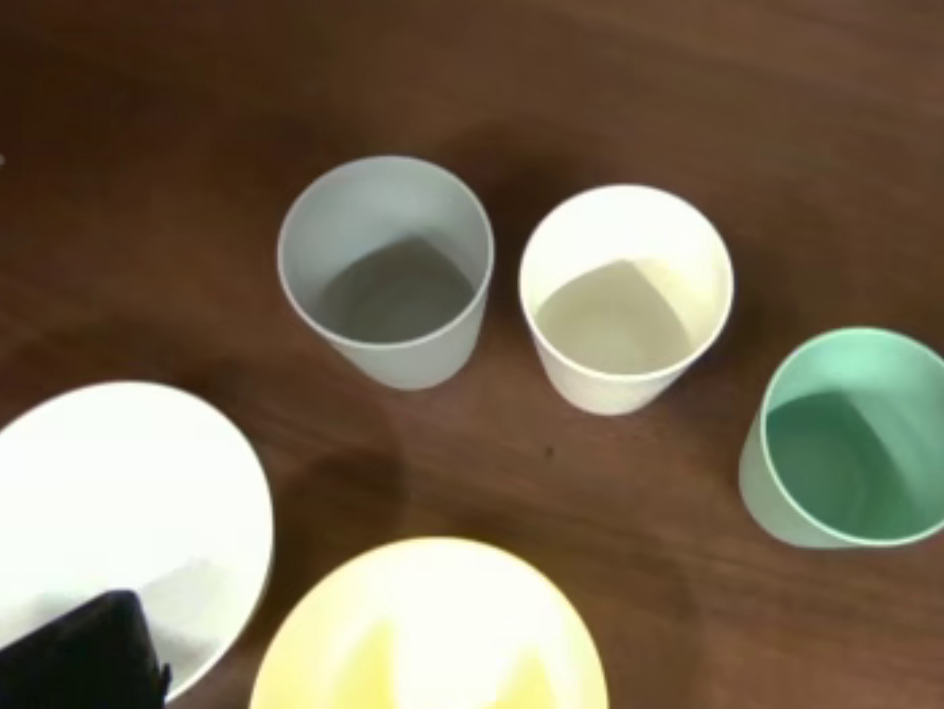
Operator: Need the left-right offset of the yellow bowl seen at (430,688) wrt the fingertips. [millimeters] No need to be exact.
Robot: left: 59
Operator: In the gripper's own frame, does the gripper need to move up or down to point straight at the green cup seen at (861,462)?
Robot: down
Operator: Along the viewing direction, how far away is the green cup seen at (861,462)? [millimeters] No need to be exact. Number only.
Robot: 372
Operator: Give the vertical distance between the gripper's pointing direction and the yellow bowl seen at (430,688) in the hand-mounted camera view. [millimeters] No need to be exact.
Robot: down: 200
